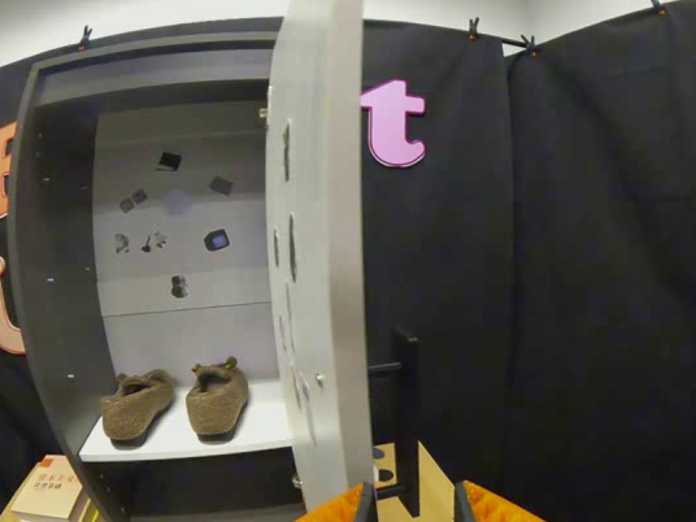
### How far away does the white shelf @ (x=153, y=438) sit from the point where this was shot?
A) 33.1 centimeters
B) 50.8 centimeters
B

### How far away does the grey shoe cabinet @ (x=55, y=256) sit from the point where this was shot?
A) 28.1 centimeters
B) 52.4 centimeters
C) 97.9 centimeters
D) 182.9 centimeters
B

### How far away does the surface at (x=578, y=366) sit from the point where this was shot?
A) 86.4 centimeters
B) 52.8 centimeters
A

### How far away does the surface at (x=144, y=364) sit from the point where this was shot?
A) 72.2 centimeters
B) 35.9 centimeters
A

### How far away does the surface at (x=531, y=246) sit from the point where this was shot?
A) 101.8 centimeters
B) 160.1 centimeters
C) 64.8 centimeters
A

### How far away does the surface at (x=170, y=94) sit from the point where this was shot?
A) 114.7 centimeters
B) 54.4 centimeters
B

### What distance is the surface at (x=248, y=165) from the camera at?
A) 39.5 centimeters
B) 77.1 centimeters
B

